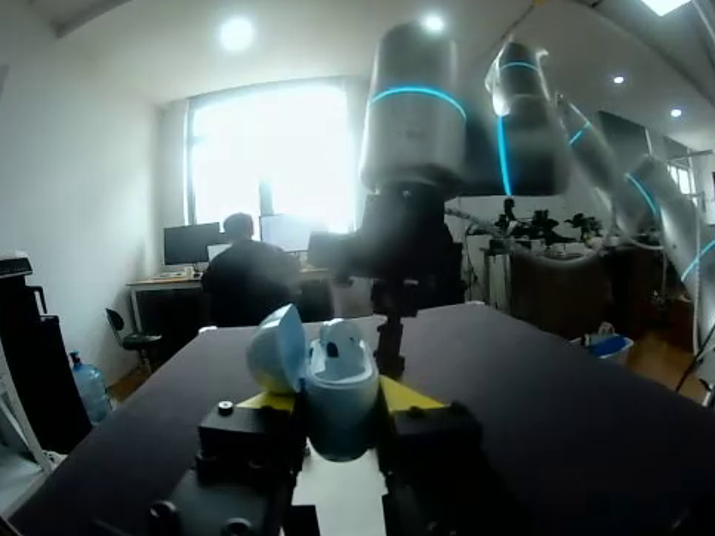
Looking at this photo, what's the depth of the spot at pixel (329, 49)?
~2.112 m.
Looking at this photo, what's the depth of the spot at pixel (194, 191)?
~2.619 m.
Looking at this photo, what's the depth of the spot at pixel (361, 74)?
~2.566 m.
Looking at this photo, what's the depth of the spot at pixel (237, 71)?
~2.219 m.
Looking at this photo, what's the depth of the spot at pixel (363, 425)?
~0.097 m.
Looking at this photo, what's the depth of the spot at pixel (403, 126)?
~0.234 m.
